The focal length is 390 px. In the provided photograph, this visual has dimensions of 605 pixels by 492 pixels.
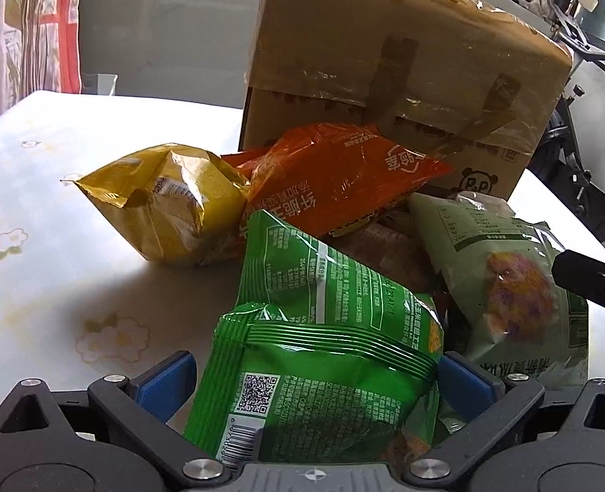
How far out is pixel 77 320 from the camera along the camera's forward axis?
20.0cm

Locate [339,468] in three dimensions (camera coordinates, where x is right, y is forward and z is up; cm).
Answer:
(0.6, 5.8, -3.8)

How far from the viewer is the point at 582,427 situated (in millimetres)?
60

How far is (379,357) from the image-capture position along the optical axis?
0.381 ft

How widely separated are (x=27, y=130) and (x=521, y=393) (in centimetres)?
51.8

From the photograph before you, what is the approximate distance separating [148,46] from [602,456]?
1.584 m

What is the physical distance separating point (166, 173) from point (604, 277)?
0.743 ft

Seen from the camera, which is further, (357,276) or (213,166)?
(213,166)

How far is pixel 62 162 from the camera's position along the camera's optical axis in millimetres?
327

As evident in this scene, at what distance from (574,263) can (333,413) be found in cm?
13.3

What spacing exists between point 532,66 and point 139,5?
138.7cm

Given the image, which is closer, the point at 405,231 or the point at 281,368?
the point at 281,368

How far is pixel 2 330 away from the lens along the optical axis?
177 millimetres

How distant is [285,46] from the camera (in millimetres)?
273

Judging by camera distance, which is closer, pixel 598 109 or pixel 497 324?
pixel 497 324

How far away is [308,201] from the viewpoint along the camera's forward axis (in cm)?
21.7

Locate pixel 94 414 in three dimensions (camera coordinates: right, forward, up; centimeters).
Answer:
(-5.4, 8.2, -4.3)

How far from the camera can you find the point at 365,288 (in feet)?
0.433

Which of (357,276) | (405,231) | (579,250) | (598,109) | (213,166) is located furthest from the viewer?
(598,109)

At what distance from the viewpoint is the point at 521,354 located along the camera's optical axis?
7.27 inches

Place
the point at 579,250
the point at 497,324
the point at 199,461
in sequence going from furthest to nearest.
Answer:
the point at 579,250 > the point at 497,324 > the point at 199,461

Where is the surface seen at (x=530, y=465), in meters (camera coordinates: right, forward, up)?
(0.040, 0.052, -0.039)

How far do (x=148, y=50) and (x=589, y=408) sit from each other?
62.14 inches
